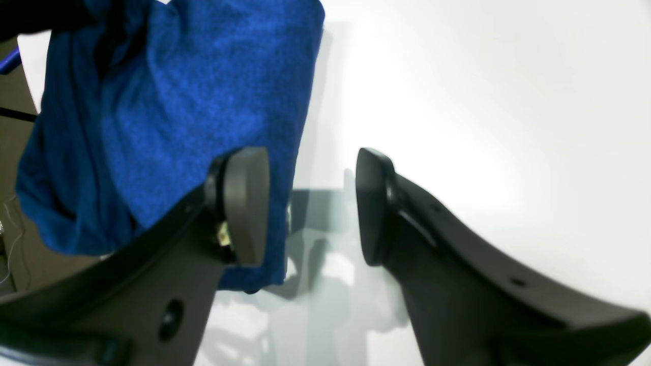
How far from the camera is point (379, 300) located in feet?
0.57

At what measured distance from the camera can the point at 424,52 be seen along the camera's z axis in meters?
0.17

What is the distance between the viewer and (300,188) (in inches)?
7.52

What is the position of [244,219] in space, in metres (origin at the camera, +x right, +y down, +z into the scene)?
(-0.025, 0.011, 0.085)

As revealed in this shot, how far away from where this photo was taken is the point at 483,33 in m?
0.17

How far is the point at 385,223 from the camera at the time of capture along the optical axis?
85 millimetres

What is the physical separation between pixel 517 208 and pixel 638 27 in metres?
0.12

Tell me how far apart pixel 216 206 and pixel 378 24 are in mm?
164

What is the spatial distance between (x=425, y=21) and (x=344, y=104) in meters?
0.07

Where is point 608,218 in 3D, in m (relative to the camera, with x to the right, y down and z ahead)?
(0.153, 0.019, 0.148)

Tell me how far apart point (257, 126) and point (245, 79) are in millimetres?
26

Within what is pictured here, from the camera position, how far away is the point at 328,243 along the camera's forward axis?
0.18 metres

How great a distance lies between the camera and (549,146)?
0.16 metres

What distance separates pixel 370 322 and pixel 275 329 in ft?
0.22

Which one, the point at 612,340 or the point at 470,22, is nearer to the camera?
the point at 612,340

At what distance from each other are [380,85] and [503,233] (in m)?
0.12

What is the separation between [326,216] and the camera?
0.19 m

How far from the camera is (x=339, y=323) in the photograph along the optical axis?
0.18 m

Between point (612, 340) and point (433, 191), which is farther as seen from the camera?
point (433, 191)

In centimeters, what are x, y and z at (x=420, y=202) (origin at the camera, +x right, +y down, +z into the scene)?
(2.7, 0.6, 8.0)

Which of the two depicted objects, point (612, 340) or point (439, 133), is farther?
point (439, 133)
